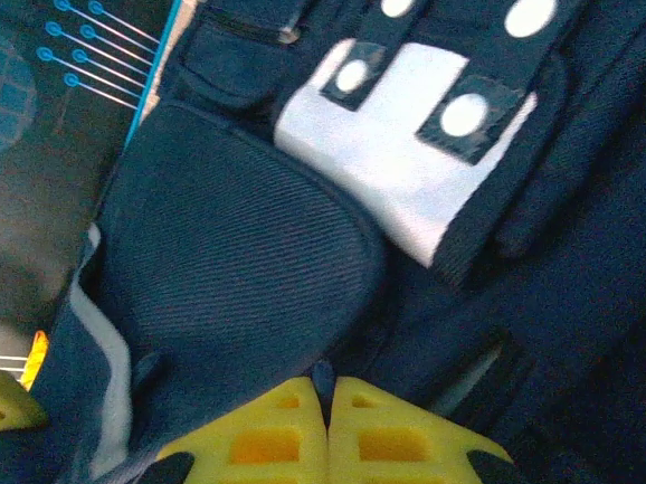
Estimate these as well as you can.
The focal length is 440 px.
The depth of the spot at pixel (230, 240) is 16.4 centimetres.
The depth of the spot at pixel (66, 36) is 61.1 centimetres.
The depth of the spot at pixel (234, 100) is 22.2 centimetres.
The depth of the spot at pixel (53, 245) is 66.8 centimetres.
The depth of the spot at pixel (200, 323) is 15.8 centimetres.
